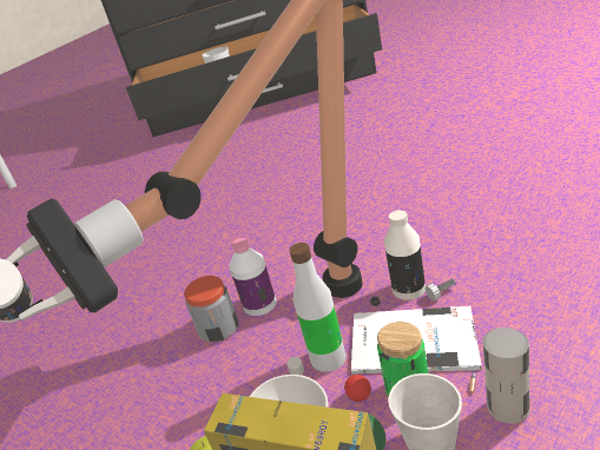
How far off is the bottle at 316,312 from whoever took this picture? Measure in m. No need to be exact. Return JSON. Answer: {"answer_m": 0.88}
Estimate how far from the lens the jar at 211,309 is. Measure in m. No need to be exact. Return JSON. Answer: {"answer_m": 1.02}
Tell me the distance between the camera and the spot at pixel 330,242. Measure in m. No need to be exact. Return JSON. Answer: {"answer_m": 1.05}
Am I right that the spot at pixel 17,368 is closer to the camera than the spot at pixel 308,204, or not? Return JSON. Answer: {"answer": true}
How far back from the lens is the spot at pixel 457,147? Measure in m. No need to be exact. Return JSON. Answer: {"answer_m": 1.49}
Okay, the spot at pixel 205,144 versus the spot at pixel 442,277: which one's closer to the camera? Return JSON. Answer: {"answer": "spot at pixel 205,144"}
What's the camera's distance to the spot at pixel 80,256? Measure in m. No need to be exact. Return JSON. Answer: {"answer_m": 0.69}
